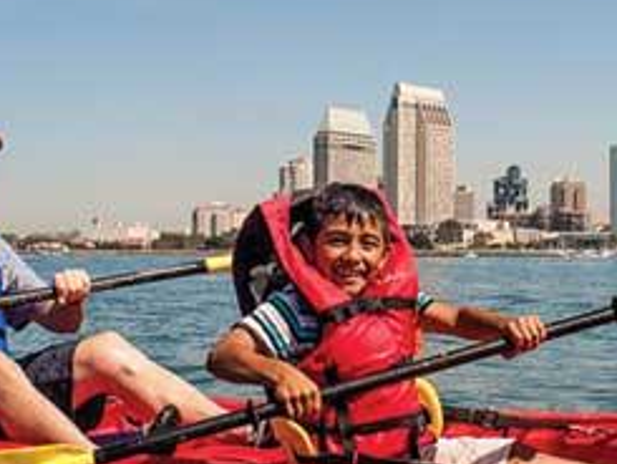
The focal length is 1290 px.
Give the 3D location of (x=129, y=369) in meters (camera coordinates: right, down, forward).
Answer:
(-0.73, 0.57, 5.43)

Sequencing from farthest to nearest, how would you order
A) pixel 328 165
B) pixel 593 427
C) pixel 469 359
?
pixel 328 165 → pixel 593 427 → pixel 469 359

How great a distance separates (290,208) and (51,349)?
1.33m

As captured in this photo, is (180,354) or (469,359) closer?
(469,359)

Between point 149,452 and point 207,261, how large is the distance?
2892 mm

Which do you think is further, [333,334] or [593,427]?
[593,427]

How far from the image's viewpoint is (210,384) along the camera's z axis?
44.0 ft

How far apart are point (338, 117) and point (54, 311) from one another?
12.0ft

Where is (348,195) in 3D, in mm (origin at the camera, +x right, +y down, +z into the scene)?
(156, -139, 4960)

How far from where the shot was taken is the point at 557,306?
106ft

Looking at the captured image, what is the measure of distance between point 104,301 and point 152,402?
28891mm

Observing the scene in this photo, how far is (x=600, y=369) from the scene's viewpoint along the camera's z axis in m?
14.4

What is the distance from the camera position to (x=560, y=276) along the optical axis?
2492 inches

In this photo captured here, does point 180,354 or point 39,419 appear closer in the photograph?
point 39,419

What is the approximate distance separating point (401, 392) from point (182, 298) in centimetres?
2909

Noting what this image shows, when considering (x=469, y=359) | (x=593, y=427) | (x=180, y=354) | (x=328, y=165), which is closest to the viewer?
(x=469, y=359)

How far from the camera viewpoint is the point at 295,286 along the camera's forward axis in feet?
16.0

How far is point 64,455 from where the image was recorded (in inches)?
187

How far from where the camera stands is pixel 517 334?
15.8ft

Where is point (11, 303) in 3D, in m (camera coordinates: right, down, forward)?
(-1.38, 0.34, 6.28)

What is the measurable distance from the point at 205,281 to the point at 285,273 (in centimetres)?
4197

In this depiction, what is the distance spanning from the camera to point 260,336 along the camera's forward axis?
4.78 meters

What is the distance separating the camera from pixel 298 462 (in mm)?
4940
